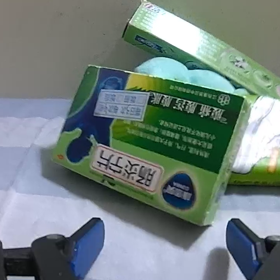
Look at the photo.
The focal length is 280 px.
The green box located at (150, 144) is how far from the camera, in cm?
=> 15.5 cm
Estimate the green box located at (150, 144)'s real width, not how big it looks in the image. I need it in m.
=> 0.070 m
